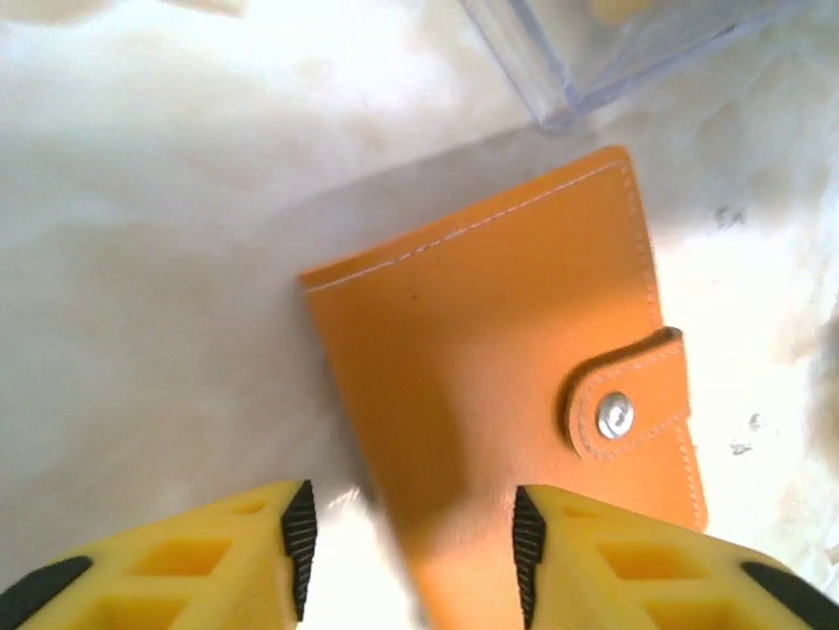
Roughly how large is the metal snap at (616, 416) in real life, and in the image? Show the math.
Physical size ≈ 1.0 cm
Edges: (616, 393), (616, 439)
Size in pixels = 439 − 393 = 46 px
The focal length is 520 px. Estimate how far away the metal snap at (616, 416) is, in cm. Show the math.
Depth = focal length × physical size / size in pixels = 520 × 1.0 / 46 = 11.3 cm
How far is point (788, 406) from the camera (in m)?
0.178
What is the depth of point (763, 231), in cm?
15.8
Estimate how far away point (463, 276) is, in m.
0.097
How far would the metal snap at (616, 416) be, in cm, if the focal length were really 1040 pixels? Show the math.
Depth = focal length × physical size / size in pixels = 1040 × 1.0 / 46 = 22.6 cm
